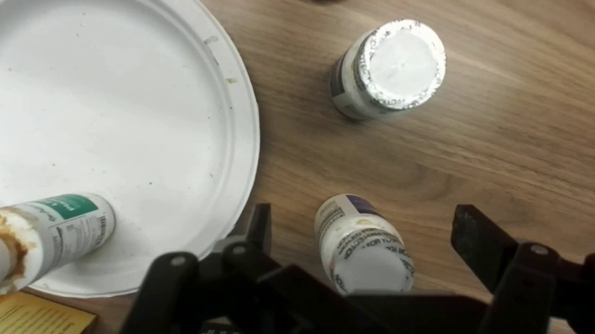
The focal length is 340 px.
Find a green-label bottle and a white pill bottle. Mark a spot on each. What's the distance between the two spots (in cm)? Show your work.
Green-label bottle: pixel (70, 227), depth ~ 19.1 cm
White pill bottle: pixel (347, 227), depth ~ 18.1 cm
Gap in the image plane ~ 15.3 cm
Depth gap = 19.1 - 18.1 = 1.0 cm
Distance = sqrt(gap in the image plane**2 + depth gap**2) = sqrt(15.3**2 + 1.0**2) = 15.3 cm
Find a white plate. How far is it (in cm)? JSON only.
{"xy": [140, 116], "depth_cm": 23.1}
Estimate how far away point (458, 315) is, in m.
0.09
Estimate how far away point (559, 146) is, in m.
0.25
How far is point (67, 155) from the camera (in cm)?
23.4
